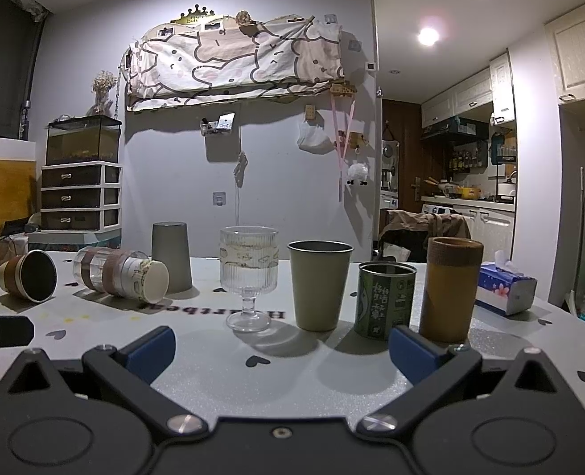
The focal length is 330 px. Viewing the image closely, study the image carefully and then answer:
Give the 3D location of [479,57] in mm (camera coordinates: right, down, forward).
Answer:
(1354, -1314, 1875)

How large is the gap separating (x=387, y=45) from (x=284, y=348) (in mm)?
2282

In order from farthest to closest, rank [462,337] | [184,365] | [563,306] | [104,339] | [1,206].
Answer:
[563,306] → [1,206] → [462,337] → [104,339] → [184,365]

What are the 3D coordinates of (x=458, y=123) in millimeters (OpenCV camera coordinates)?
(1527, -1053, 2665)

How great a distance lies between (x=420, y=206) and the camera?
3.450 metres

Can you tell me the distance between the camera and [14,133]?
120.5cm

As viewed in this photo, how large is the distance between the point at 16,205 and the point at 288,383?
164.2cm

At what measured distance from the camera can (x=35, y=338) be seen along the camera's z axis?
0.307 meters

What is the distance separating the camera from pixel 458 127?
2.675m

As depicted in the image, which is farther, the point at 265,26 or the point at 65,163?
the point at 265,26

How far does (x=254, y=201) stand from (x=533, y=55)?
1845 millimetres

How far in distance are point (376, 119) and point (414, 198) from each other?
2312 mm

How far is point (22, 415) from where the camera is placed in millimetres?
44

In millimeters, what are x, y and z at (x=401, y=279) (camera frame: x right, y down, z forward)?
(126, 48, 369)

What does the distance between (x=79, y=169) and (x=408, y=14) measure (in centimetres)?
188.3

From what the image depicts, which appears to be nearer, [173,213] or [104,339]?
[104,339]

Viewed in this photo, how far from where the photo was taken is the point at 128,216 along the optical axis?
139.6 cm

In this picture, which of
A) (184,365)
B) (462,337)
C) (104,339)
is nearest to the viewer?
(184,365)

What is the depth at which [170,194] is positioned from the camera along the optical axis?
1389 millimetres

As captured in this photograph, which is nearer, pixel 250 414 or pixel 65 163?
pixel 250 414

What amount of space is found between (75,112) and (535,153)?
2.514 meters

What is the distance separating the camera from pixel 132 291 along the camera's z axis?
0.449m

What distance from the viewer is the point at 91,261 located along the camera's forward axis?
0.471m
